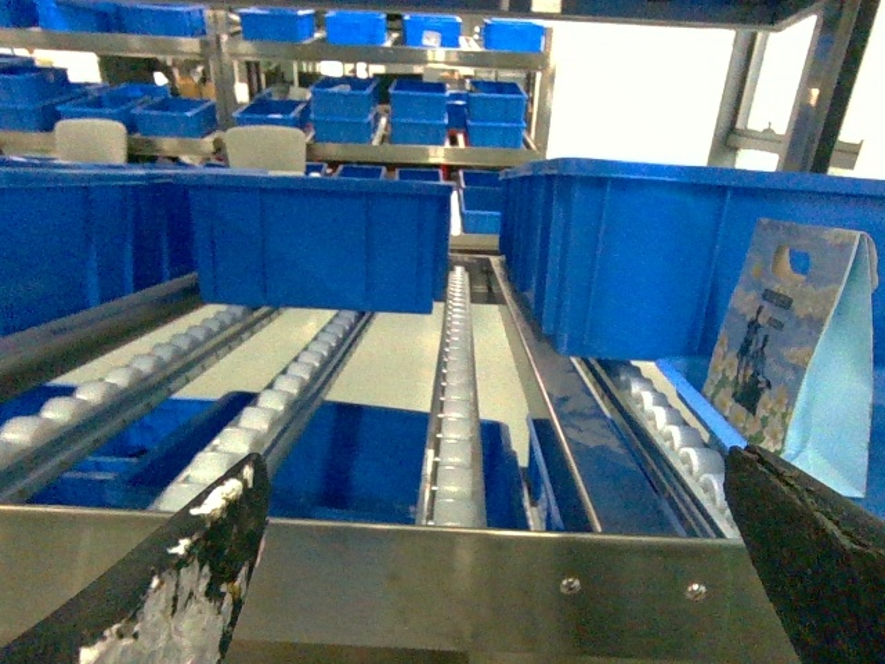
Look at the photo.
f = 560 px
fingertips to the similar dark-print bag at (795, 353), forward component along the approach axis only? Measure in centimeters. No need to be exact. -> Looks like 20 cm.
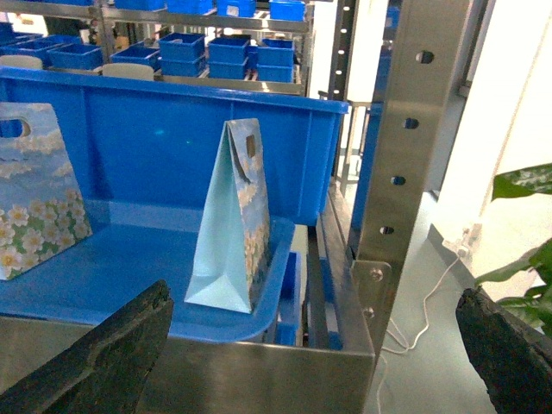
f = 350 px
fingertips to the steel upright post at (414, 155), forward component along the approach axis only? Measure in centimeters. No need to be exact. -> Looks like 20 cm.
